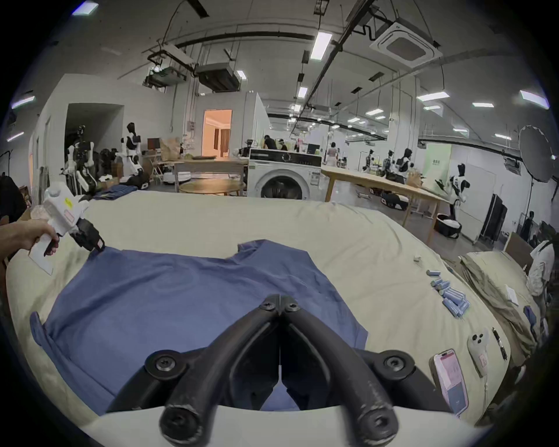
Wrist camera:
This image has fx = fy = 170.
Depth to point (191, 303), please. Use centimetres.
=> 24.8
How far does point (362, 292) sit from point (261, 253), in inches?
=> 9.7
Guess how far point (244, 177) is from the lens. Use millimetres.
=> 1553
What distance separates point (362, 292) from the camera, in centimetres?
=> 32.1
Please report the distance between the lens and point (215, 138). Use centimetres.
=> 617.3
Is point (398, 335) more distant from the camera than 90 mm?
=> yes
